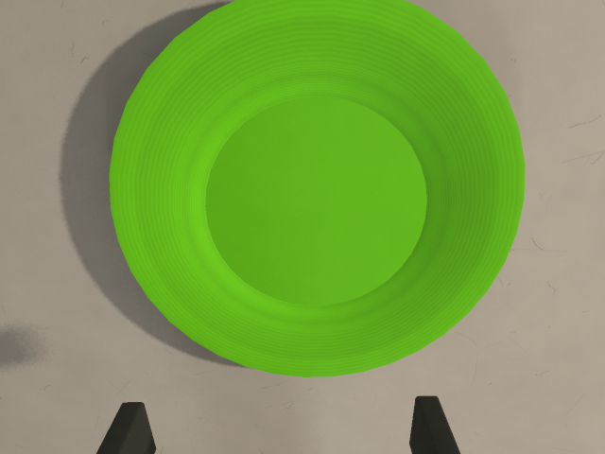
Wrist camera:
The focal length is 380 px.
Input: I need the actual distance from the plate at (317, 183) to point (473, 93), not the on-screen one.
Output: 8.2 cm
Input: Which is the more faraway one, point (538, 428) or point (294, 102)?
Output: point (538, 428)
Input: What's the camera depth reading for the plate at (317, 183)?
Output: 19.5 cm
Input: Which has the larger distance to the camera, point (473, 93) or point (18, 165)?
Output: point (18, 165)
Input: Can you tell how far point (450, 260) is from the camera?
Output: 20.6 cm
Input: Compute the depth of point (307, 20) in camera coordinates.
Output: 15.8 cm
